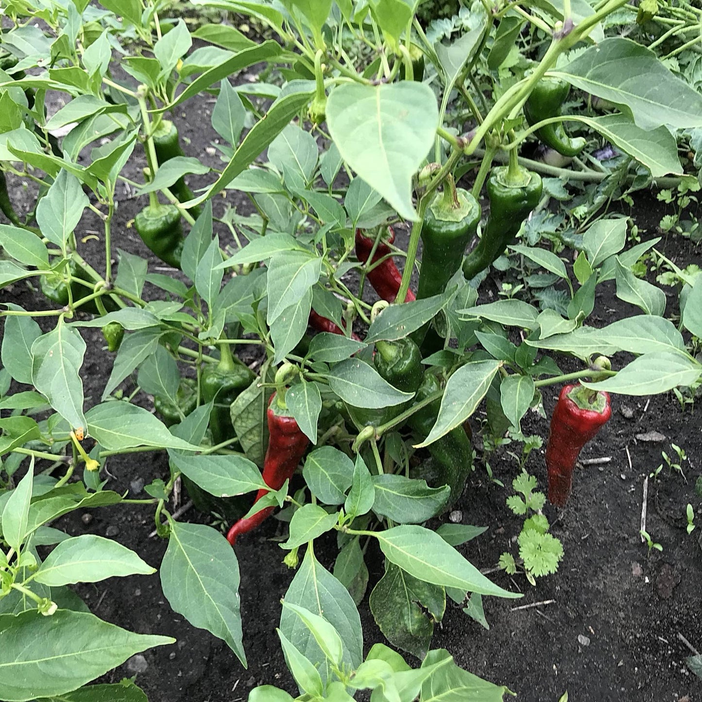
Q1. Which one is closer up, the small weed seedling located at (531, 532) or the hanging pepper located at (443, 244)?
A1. The hanging pepper

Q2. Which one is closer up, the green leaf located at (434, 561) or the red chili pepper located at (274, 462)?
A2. The green leaf

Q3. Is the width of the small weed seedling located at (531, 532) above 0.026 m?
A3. Yes

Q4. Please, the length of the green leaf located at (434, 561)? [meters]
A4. Approximately 0.100 m

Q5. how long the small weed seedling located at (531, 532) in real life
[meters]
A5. Approximately 0.100 m

